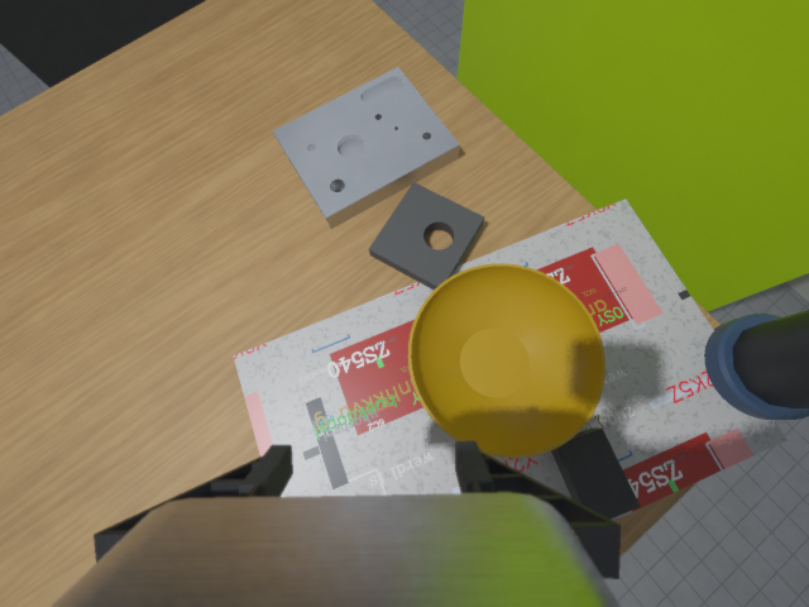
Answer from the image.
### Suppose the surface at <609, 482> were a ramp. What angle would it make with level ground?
0 deg

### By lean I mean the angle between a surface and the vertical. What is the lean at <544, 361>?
56 deg

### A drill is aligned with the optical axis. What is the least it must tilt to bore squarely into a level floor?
17 deg

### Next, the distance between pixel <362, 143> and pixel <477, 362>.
25.9 cm

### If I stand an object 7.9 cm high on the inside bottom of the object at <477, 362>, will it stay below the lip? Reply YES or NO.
NO

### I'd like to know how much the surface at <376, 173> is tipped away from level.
0 deg

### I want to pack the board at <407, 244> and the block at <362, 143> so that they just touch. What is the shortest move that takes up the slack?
0.9 cm

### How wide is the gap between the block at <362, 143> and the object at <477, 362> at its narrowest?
12.9 cm

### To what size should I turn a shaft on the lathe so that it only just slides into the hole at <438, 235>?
3.0 cm

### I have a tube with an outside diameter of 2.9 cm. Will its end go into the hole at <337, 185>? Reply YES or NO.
NO

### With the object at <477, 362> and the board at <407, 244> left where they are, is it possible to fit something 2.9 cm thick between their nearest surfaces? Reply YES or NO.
NO

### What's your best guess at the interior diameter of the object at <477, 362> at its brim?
15.0 cm

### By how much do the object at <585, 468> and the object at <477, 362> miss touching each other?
1.6 cm

